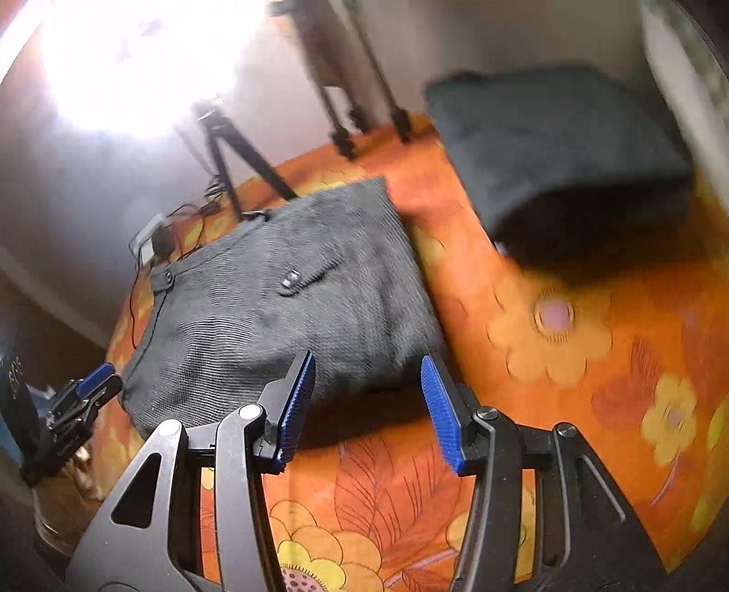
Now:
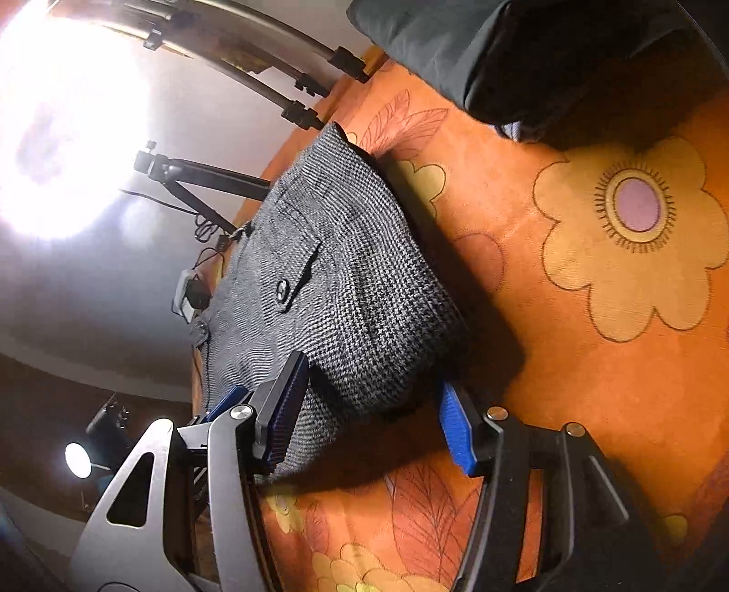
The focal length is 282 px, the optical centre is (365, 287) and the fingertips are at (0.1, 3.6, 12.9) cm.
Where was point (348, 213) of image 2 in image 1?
[375, 249]
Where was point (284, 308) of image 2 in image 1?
[288, 293]
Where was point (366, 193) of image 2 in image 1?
[392, 243]
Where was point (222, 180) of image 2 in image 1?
[252, 156]
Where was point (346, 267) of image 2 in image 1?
[368, 287]
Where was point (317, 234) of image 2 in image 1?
[340, 251]
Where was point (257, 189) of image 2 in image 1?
[272, 178]
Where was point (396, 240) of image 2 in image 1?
[412, 286]
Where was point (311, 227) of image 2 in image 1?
[336, 243]
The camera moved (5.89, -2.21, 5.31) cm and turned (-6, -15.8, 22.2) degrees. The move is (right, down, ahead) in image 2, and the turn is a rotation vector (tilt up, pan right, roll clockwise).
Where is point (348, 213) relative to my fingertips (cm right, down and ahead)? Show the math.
Match in image 1: (375, 249)
Lens distortion: small
With the camera's turn undone = (375, 249) rotated by (6, 15.8, -22.2) degrees = (432, 200)
Parallax in x = 432 - 348 = 84 px
Pixels from centre = 432 - 365 = 67 px
Depth = (focal length · move right - pixels from centre · move ahead) / parallax = (282 · 5.89 - 67 · 5.31) / 84 = (1660.98 - 355.77) / 84 = 1305.21 / 84 = 15.5 cm
Right of the camera = (x - centre x) · depth / focal length = (348 - 365) · 15.5 / 282 = -0.9 cm
Down from the camera = (y - centre y) · depth / focal length = (213 - 287) · 15.5 / 282 = -4.1 cm
Offset = (right, down, depth) - fingertips = (-0.9, -4.1, 15.5) - (0.1, 3.6, 12.9) = (-1.0, -7.7, 2.6) cm
If I closed now, would that point be between the fingertips? no
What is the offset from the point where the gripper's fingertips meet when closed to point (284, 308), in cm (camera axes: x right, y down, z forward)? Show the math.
Match in image 1: (288, 293)
Lens distortion: small
With the camera's turn undone = (288, 293) rotated by (6, 15.8, -22.2) degrees = (368, 277)
Parallax in x = 368 - 284 = 84 px
Pixels from centre = 368 - 365 = 3 px
Depth = (focal length · move right - pixels from centre · move ahead) / parallax = (282 · 5.89 - 3 · 5.31) / 84 = (1660.98 - 15.93) / 84 = 1645.05 / 84 = 19.6 cm
Right of the camera ≈ -5.8 cm
Down from the camera ≈ 1.5 cm
Offset = (right, down, depth) - fingertips = (-5.8, 1.5, 19.6) - (0.1, 3.6, 12.9) = (-5.9, -2.1, 6.7) cm
If I closed now, would that point be between the fingertips? no
